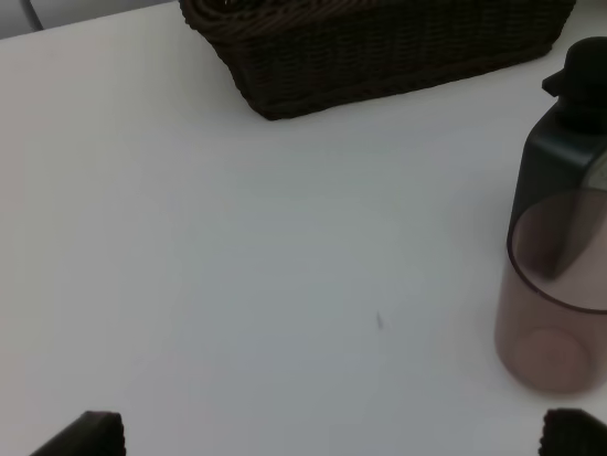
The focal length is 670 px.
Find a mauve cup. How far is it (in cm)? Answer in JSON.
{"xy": [581, 284], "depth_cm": 36.3}
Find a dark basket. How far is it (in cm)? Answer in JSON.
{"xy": [301, 57], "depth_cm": 46.3}
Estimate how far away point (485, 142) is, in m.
0.477
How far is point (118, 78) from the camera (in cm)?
54.6
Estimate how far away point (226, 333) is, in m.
0.399
